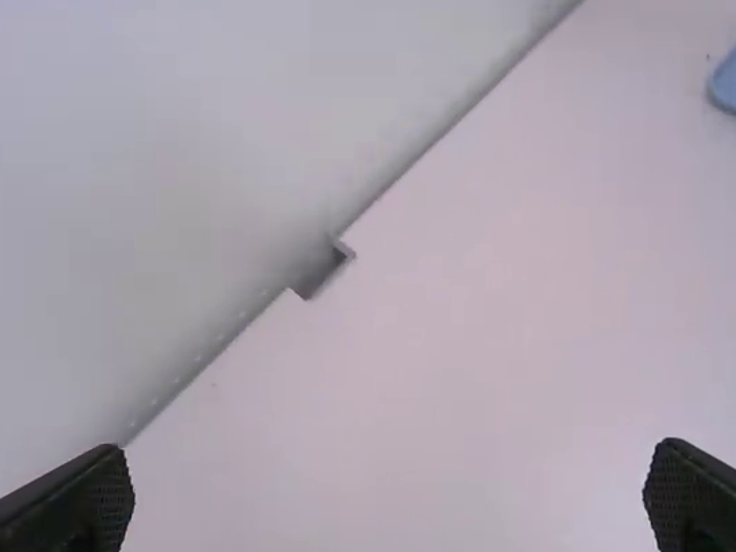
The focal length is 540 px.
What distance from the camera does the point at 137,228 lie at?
15.78 inches

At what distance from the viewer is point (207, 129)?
0.395m

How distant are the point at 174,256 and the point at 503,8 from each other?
15.99 inches

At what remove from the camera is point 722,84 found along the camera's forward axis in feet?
1.585

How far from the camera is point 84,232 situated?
37.4 centimetres

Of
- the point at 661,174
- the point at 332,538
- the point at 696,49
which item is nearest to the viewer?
the point at 332,538

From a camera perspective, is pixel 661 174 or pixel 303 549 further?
pixel 661 174

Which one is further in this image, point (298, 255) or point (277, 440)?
point (298, 255)

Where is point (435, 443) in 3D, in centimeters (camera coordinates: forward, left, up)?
(40.0, -5.1, -12.6)

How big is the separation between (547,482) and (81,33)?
40.7cm

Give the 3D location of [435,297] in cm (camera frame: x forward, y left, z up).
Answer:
(46.3, -5.8, -1.9)

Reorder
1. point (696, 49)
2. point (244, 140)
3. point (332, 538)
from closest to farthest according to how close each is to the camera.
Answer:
1. point (332, 538)
2. point (244, 140)
3. point (696, 49)

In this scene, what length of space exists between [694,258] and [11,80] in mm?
480

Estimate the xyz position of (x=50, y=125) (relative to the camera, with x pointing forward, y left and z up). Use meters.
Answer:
(0.326, 0.191, 0.090)

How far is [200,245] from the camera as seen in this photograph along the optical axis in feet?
1.468

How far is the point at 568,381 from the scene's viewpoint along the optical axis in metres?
0.394

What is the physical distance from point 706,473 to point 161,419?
0.475 meters

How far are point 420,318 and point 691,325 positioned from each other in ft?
0.685

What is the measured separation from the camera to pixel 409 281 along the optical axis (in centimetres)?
47.8

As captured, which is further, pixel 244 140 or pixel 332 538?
pixel 244 140

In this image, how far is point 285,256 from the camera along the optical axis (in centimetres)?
52.1

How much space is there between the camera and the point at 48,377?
1.367 feet

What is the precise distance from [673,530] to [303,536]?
356 millimetres
